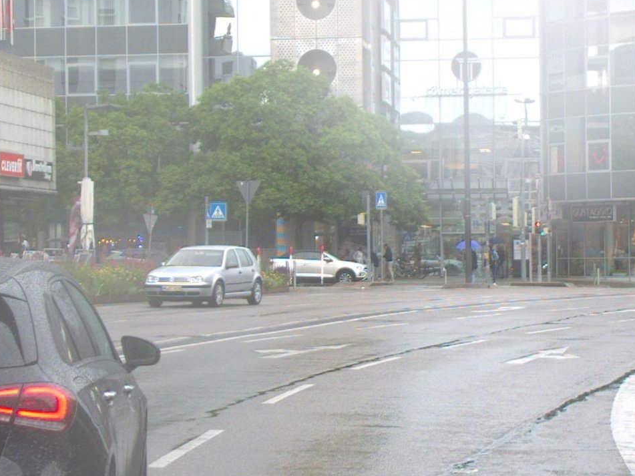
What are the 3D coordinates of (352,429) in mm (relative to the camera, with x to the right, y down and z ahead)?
(279, 1537, 18465)

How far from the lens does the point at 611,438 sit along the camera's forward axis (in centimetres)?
1829

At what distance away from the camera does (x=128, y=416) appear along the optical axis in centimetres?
763

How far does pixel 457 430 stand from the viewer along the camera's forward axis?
18897 mm

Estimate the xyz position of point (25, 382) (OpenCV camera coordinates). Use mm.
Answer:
(-972, 476, 7580)

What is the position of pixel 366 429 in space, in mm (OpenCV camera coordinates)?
(403, 1550, 18600)

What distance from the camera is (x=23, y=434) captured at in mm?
7537

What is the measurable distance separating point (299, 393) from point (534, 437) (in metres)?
5.07

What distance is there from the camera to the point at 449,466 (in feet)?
51.8

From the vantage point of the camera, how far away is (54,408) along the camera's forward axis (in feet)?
24.7

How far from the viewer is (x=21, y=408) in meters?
7.58

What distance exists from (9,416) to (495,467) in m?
8.80

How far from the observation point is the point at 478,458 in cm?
1646

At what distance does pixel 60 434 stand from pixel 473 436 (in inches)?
424

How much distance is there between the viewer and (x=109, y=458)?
25.5 ft
